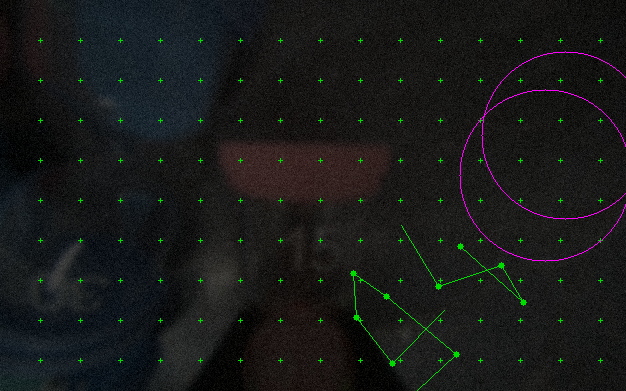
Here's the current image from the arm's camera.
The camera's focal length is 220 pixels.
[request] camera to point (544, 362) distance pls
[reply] 11cm
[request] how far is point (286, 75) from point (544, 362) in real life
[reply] 17cm
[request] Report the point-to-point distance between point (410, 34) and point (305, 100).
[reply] 4cm
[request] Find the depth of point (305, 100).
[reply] 8cm
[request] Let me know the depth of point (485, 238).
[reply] 9cm
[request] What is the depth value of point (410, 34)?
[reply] 7cm
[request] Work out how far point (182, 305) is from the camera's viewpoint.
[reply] 10cm
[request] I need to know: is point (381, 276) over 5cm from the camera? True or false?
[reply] true
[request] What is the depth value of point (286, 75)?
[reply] 8cm
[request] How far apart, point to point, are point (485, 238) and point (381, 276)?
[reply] 4cm
